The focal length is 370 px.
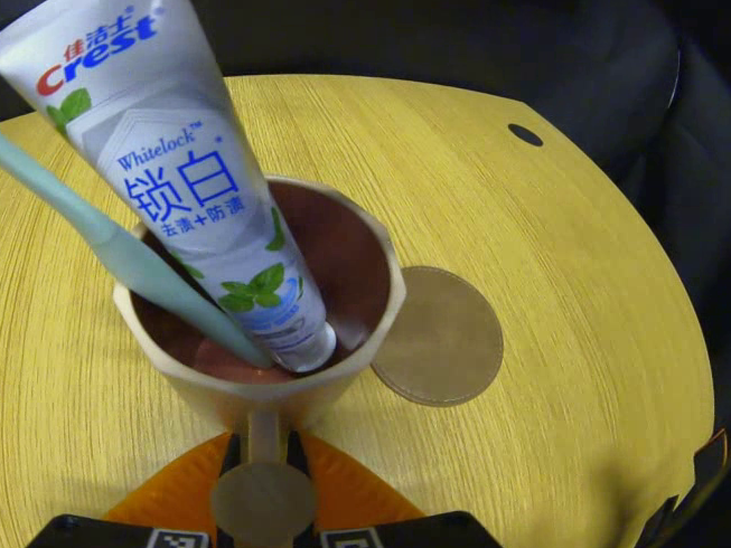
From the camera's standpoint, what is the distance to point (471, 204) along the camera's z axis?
31.4 centimetres

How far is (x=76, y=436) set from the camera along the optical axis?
0.412 ft

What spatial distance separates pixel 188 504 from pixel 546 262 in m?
0.32

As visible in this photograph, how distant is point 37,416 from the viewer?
0.12 meters

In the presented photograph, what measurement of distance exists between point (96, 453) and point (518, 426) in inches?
9.91

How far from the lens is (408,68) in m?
0.49

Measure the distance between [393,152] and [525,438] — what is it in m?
0.30

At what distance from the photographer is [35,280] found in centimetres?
17.2

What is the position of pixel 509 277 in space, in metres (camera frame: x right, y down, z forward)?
(0.117, 0.002, 0.271)

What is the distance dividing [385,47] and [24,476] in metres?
0.68

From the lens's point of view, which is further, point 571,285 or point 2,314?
point 571,285

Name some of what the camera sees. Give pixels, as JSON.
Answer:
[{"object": "white toothpaste tube", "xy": [163, 130]}, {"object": "round brown coaster", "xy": [438, 337]}, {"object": "pale green toothbrush", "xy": [24, 169]}, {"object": "beige cup", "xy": [270, 393]}]

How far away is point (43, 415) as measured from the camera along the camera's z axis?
0.407ft

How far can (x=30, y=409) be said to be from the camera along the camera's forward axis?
12.3 centimetres

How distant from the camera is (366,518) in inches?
2.90

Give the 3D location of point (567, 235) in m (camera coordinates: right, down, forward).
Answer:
(0.217, -0.048, 0.333)

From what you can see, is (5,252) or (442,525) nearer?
(442,525)

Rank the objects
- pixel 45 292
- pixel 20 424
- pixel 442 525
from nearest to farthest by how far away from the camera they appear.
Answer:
1. pixel 442 525
2. pixel 20 424
3. pixel 45 292
